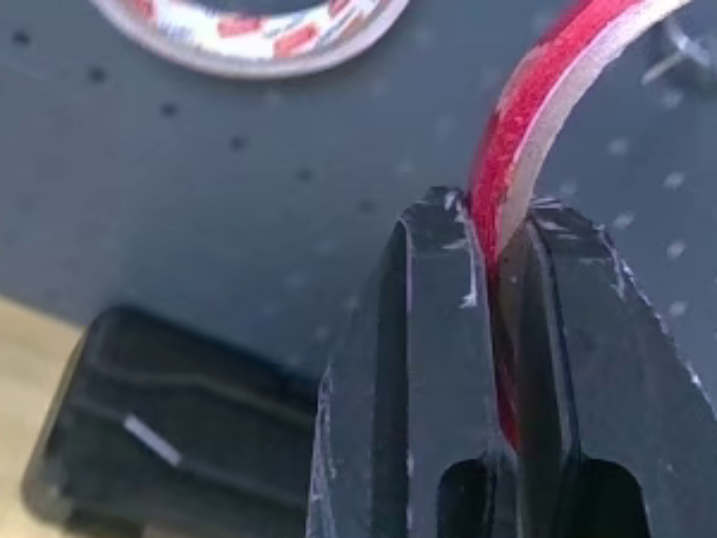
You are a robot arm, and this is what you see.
Q1. Is the surface at column 503, row 166 farther from the camera than the surface at column 192, row 345? (Y/N)
A1. N.

Q2. Is the surface at column 170, row 32 nearer the camera than the surface at column 472, row 374 is? (Y/N)
A2. N.

Q3. The surface at column 445, row 180 is less than 17 inches from camera, true? (Y/N)
A3. Y.

Q4. Could you estimate how far the surface at column 397, row 510 is from the camera? Use inches. A rough figure will do. Write numbers in words.
A4. Three inches.

Q5. How far does the camera sit from the surface at column 201, row 156? Use inches. A rough figure will do. Write numbers in words.
A5. Twelve inches.

Q6. What's the length of the vector from the surface at column 397, row 510 to the surface at column 192, row 345? Use inches. A rough figure will do. Write numbers in words.
A6. Twelve inches.

Q7. how far the surface at column 201, row 156 from the surface at column 503, row 166
Use inches. A rough figure will do. Write numbers in words.
A7. Eight inches.

